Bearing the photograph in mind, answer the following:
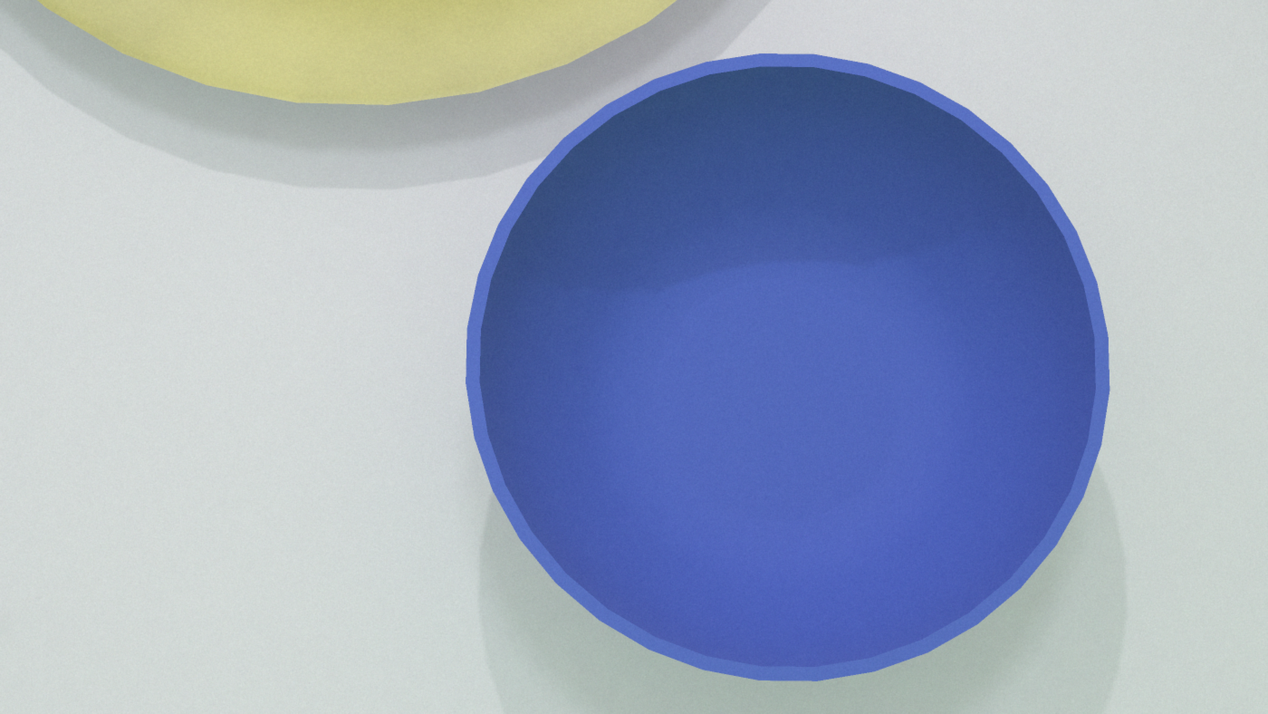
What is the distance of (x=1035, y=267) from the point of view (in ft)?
2.07

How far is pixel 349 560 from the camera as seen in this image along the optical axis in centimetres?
64.7

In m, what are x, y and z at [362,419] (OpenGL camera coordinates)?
(-0.062, -0.014, -0.654)

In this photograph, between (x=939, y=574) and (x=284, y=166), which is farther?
(x=284, y=166)

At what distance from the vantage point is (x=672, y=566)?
63.4 centimetres

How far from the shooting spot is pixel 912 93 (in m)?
0.63

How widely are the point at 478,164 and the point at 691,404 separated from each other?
76 millimetres

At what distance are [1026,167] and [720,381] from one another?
86 millimetres

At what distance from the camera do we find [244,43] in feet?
2.16

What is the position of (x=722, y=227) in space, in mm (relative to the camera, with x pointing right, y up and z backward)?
(20, 30, -656)

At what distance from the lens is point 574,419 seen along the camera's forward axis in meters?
0.64

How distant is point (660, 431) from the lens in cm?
65.0

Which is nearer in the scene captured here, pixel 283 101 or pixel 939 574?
pixel 939 574

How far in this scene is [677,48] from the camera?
675mm

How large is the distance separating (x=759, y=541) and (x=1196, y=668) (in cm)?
10.2

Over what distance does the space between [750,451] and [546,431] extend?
1.91 inches

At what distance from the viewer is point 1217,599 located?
646 millimetres

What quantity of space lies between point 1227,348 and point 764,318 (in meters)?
0.11

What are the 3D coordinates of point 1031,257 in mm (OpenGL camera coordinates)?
(88, 22, -631)

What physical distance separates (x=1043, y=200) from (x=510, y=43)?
129mm
